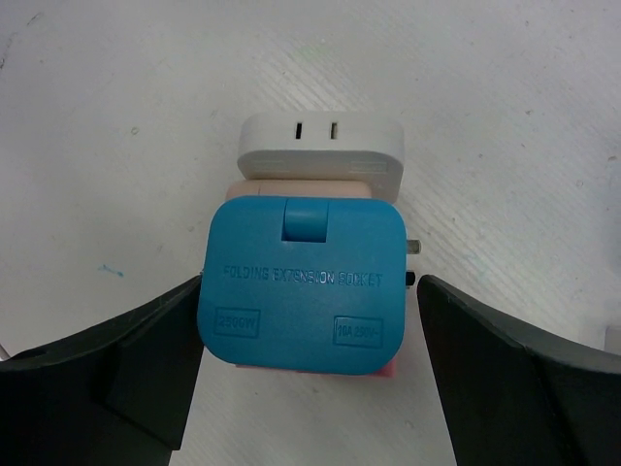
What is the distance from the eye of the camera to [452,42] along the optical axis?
190 millimetres

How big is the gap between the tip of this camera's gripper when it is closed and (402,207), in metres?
0.07

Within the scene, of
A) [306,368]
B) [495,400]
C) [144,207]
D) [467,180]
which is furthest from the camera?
[144,207]

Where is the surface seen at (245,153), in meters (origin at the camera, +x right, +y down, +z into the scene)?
(-0.027, -0.031, 0.139)

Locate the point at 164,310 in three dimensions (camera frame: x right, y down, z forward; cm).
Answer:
(-4.3, 2.0, 10.6)

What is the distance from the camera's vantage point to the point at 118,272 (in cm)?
21.2

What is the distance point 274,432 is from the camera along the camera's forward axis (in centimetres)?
19.9

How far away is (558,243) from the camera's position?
0.596 ft

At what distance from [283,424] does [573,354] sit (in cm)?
16.1

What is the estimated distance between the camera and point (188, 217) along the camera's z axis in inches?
8.15

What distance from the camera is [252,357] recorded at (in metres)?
0.11

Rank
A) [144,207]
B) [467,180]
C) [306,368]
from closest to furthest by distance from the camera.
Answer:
[306,368] < [467,180] < [144,207]

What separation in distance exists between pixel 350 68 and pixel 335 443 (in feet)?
0.63

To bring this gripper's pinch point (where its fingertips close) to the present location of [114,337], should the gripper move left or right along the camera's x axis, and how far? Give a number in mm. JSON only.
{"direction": "left", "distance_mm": 45}

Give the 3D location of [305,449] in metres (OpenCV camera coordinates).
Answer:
(-0.007, 0.110, 0.197)

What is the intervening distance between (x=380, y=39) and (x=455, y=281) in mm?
128

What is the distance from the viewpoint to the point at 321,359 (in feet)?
0.36

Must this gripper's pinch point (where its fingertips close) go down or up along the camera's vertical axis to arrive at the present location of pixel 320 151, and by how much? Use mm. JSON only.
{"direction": "up", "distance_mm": 48}

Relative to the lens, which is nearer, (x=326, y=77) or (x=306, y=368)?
(x=306, y=368)

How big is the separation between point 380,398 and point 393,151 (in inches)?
4.95

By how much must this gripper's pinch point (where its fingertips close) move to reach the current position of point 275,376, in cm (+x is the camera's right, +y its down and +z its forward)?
(-2.1, 5.4, 5.0)

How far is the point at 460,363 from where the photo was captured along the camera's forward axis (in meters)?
0.11

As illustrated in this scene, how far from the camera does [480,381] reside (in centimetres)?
9.3

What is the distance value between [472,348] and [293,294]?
5.2 centimetres

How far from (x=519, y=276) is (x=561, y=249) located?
2.3 cm

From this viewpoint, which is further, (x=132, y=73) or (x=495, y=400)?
(x=132, y=73)

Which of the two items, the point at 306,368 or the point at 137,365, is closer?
the point at 137,365
